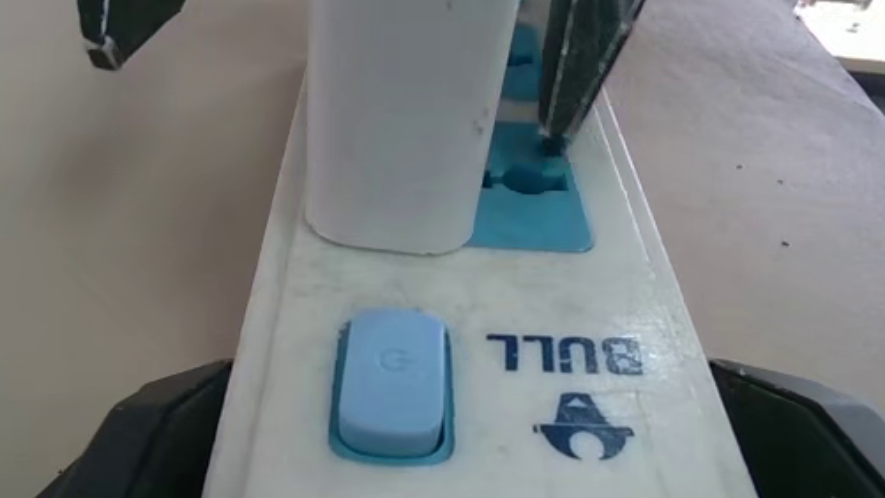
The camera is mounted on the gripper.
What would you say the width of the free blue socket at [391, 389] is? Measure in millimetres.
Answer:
Roughly 11 millimetres
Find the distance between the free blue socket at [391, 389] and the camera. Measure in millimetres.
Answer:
Roughly 74 millimetres
